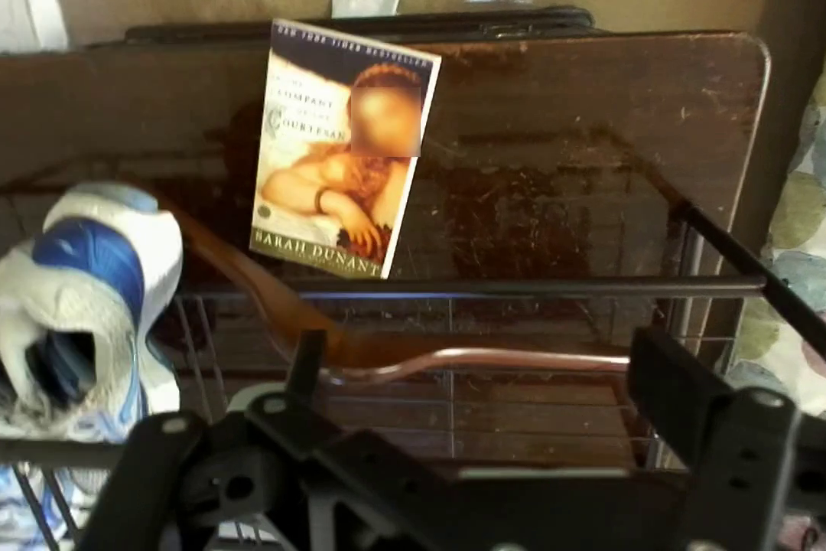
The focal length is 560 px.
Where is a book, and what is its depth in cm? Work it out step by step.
Position in the image: (350, 83)
Opposite edges: (303, 263), (358, 37)
Size in pixels = sqrt((358 - 303)**2 + (263 - 37)**2) = 233 px
Physical size ~ 21.6 cm
Depth = focal length * physical size / size in pixels = 560 * 21.6 / 233 = 51.9 cm
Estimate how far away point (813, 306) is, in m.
0.964
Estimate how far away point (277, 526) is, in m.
0.112
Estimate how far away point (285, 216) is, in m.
0.540
